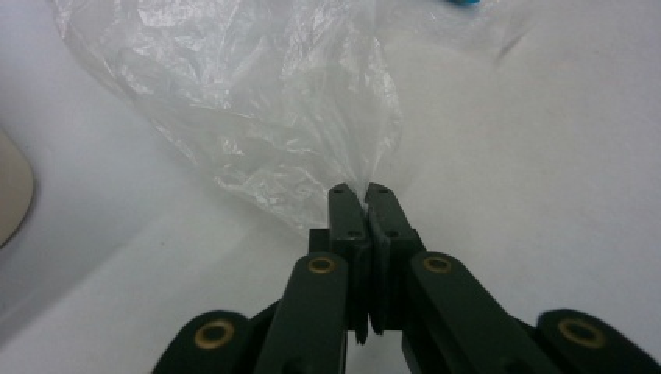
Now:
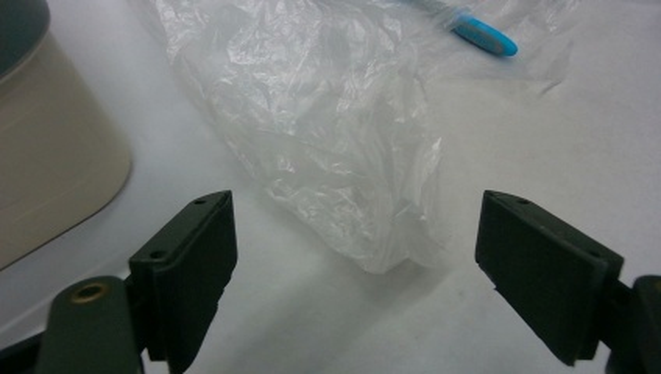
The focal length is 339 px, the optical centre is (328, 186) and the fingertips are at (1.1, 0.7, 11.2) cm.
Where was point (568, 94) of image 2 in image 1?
[536, 47]
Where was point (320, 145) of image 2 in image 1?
[264, 118]
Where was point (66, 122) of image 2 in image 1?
out of view
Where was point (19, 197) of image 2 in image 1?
out of view
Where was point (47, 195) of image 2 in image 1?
out of view
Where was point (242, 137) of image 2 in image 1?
[173, 119]
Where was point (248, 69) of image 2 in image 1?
[168, 33]
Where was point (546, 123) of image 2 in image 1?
[514, 84]
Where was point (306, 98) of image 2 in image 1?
[242, 62]
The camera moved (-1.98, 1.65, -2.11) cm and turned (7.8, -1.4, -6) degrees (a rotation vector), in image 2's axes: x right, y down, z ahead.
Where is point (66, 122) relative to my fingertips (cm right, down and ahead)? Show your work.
In image 1: out of view, so can't triangulate
Depth by eye ≈ 12.0 cm
Right of the camera = (x - centre x) × depth / focal length = (66 - 328) × 12.0 / 339 = -9.3 cm
Down from the camera = (y - centre y) × depth / focal length = (122 - 186) × 12.0 / 339 = -2.3 cm
Offset = (right, down, depth) - fingertips = (-9.3, -2.3, 12.0) - (1.1, 0.7, 11.2) = (-10.4, -3.0, 0.8) cm
Would closing now pinch that exact spot? no
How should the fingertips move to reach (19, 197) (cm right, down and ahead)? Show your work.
In image 1: out of view, so can't triangulate
Depth by eye ≈ 11.8 cm
Right of the camera = (x - centre x) × depth / focal length = (19 - 328) × 11.8 / 339 = -10.8 cm
Down from the camera = (y - centre y) × depth / focal length = (197 - 186) × 11.8 / 339 = 0.4 cm
Offset = (right, down, depth) - fingertips = (-10.8, 0.4, 11.8) - (1.1, 0.7, 11.2) = (-11.9, -0.3, 0.6) cm
Would closing now pinch that exact spot? no
